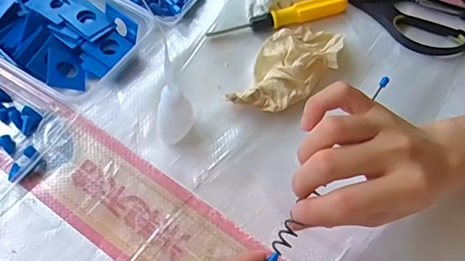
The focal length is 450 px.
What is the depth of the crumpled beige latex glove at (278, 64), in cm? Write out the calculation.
Edges: (227, 99), (342, 36)
Real span ≈ 11.8 cm
Span in the image = √((342 - 227)² + (99 - 36)²) = 131 px
Depth = focal length · real span / span in the image = 450 · 11.8 / 131 = 40.5 cm
